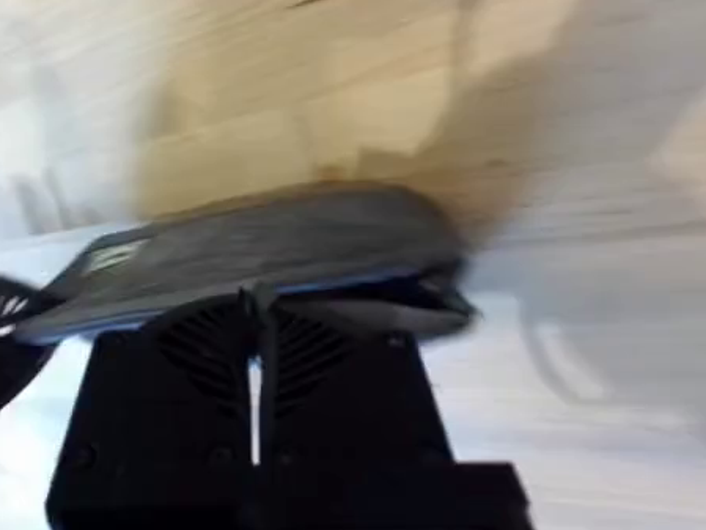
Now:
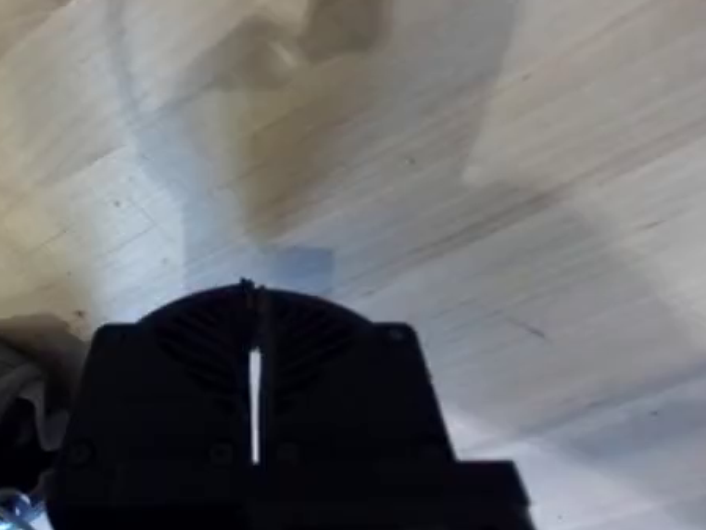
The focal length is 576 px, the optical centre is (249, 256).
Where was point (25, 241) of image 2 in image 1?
[478, 80]
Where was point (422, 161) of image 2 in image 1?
out of view
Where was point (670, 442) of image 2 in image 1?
out of view
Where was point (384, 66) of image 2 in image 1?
out of view
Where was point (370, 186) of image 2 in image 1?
out of view
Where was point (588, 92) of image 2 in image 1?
out of view
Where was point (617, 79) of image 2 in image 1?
out of view
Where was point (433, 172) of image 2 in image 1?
out of view
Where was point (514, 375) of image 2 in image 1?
out of view
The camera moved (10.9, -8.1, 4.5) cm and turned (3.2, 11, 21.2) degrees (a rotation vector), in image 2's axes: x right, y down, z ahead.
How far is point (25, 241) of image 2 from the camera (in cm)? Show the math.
Same point in image 1: (478, 80)
Lens distortion: small
Without the rotation = (478, 80) rotated by (-3.2, -11, -21.2) degrees = (290, 74)
Disparity in x = 290 - 25 = 265 px
Pixels from centre = 290 - 249 = 41 px
Depth = (focal length · move right - pixels from centre · move ahead) / disparity = (576 · 10.9 - 41 · 4.5) / 265 = (6278.4 - 184.5) / 265 = 6093.9 / 265 = 23.0 cm
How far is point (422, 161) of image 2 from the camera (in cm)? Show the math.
Same point in image 1: out of view, so can't triangulate
Estimated depth ≈ 19.6 cm
